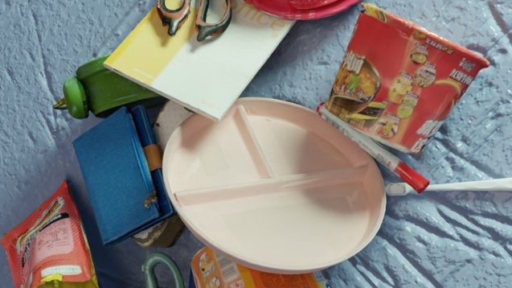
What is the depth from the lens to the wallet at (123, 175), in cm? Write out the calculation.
Opposite edges: (107, 116), (142, 231)
Physical size across the line of sight ≈ 13.3 cm
Size in the image = √((142 − 107)² + (231 − 116)²) = 120 px
Focal length ≈ 740 px
Distance = focal length × physical size ÷ size in the image = 740 × 13.3 ÷ 120 = 82.0 cm
